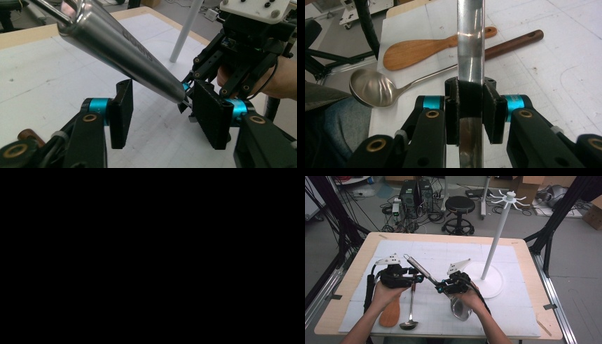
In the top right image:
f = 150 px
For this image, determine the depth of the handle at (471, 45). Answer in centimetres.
8.8 centimetres.
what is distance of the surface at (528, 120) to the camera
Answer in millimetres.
63 millimetres.
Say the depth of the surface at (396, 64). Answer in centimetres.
28.4 centimetres.
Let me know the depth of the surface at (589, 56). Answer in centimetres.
21.9 centimetres.
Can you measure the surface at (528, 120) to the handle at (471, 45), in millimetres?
50 millimetres.
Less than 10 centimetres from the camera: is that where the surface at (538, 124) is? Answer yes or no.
Yes.
